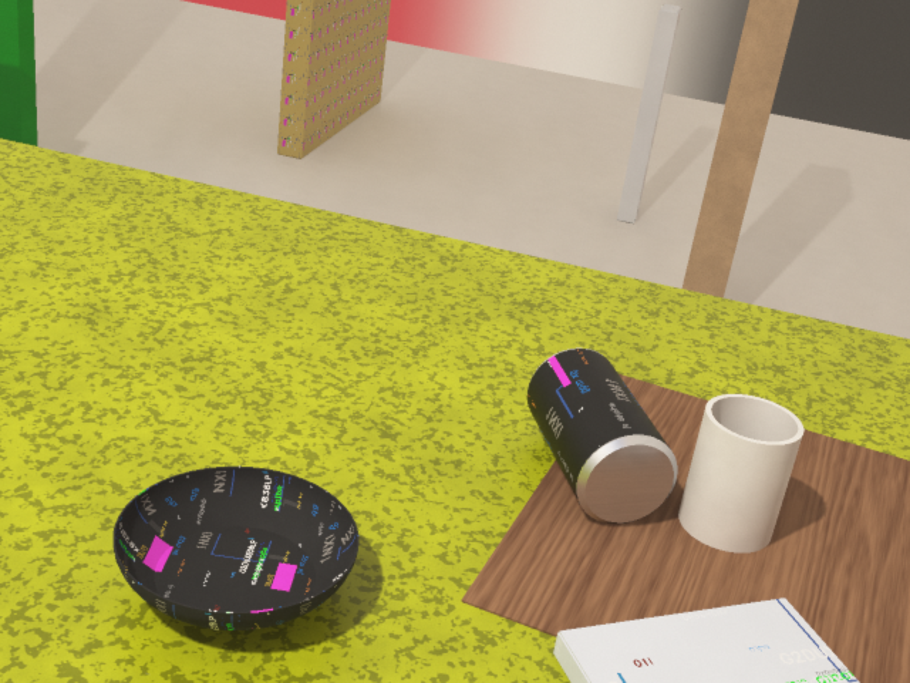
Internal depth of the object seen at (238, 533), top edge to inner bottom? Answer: Roughly 1 inch.
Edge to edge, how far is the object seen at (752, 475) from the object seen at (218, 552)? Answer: Roughly 9 inches.
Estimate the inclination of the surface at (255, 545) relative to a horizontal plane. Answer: Roughly 0°.
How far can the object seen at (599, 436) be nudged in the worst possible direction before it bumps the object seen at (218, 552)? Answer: Roughly 6 inches.
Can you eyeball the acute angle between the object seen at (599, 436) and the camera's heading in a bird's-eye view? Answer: Roughly 16°.
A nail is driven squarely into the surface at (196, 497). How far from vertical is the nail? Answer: Roughly 53°.
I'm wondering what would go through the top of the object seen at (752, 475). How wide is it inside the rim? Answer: Roughly 2 inches.
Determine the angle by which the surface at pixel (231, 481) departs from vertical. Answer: Roughly 23°.
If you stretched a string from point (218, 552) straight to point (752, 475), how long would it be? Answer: Roughly 13 inches.
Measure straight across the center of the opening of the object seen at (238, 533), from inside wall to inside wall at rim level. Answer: Roughly 5 inches.
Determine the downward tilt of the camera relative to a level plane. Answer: Roughly 26°.
